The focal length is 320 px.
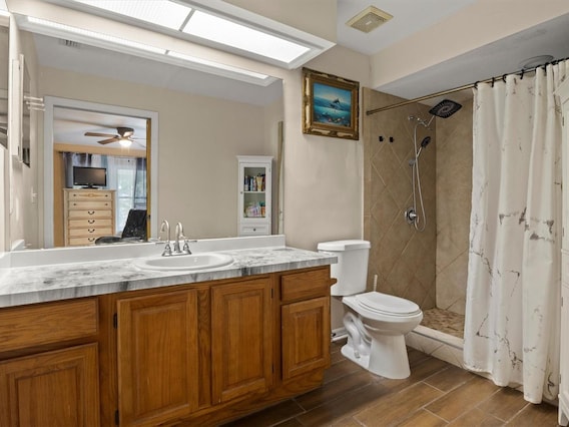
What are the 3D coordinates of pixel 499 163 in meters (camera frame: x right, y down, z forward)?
(1.52, -0.35, 2.28)

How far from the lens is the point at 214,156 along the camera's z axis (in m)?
2.15

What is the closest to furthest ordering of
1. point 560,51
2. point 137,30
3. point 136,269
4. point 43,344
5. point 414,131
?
point 43,344
point 136,269
point 137,30
point 560,51
point 414,131

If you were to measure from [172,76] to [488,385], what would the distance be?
114 inches

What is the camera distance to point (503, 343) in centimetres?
211

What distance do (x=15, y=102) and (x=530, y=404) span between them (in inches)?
127

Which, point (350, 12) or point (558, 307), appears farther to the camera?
point (350, 12)

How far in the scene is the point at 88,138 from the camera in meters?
1.76

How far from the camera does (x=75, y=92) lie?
173 centimetres

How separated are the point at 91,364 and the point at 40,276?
480 millimetres

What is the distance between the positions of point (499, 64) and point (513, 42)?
1.22 ft

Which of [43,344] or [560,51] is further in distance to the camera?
[560,51]

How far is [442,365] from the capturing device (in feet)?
7.91

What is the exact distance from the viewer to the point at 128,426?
139 centimetres

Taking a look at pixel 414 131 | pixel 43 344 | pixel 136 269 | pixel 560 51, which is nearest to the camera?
pixel 43 344

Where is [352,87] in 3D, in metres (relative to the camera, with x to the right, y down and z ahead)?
(0.60, -1.12, 2.84)

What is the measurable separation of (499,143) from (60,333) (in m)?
2.79

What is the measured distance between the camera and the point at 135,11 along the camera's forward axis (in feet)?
5.78

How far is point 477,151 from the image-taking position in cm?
232

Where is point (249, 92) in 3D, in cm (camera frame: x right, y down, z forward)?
(-25, -88, 232)

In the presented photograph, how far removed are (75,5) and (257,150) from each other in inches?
51.0

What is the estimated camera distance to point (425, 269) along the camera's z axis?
348 cm

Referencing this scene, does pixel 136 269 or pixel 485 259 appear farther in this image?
pixel 485 259
